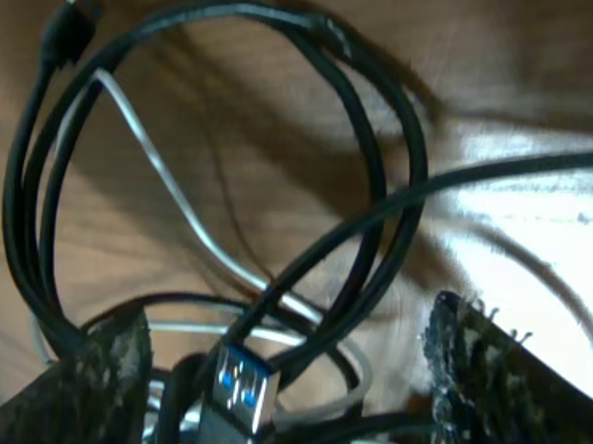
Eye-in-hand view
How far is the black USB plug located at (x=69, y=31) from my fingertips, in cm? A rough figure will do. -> 14 cm.
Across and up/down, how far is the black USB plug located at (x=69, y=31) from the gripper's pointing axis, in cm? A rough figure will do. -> 7 cm left, 4 cm up.
